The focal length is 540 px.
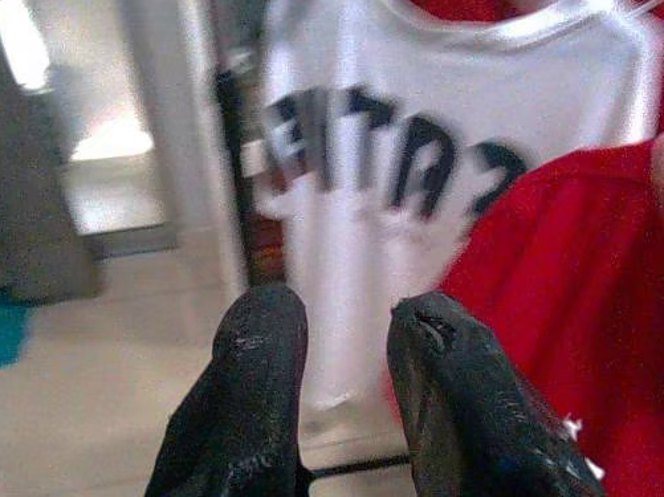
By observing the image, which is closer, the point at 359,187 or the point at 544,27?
the point at 544,27

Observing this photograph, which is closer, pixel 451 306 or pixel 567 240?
pixel 451 306

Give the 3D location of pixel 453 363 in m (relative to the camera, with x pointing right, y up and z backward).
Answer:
(0.016, -0.016, -0.073)

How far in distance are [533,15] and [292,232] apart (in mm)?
339

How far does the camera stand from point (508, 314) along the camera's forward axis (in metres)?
0.326

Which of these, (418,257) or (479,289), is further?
(418,257)

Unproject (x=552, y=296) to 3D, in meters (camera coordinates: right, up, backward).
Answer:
(0.125, -0.027, -0.311)

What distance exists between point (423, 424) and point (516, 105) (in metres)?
0.395

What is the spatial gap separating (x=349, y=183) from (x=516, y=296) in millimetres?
269

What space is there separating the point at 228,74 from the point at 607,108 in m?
0.287

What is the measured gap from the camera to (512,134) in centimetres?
43.6

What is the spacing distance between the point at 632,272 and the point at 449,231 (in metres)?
0.251

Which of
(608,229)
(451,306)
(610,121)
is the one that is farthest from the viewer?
(610,121)

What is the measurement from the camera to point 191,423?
6.5 centimetres

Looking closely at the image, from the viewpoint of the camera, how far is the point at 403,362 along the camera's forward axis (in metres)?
0.089

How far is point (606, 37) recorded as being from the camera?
0.376 m

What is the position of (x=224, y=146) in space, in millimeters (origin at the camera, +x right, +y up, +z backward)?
(-96, 90, -478)

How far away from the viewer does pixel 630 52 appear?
371 millimetres

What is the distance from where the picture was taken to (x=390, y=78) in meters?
0.480

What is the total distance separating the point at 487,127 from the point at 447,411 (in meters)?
0.412

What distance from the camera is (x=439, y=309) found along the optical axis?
0.282 ft

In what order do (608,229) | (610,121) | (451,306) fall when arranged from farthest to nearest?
(610,121) → (608,229) → (451,306)

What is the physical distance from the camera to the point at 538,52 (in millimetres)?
402
